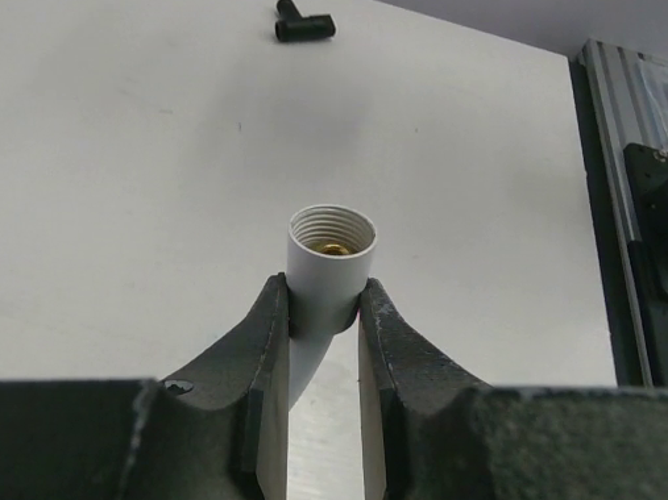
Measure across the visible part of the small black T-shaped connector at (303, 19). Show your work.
Physical span ~ 5.8 cm
Edges: (279, 19), (332, 19)
Span in pixels = 332 - 279 = 53 px
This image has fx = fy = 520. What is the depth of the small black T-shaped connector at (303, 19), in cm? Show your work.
Distance = focal length * physical span / span in pixels = 520 * 5.8 / 53 = 56.9 cm
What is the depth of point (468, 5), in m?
0.69
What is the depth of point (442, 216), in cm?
45.8
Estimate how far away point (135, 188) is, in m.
0.41
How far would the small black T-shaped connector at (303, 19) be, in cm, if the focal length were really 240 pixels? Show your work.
Distance = focal length * physical span / span in pixels = 240 * 5.8 / 53 = 26.3 cm
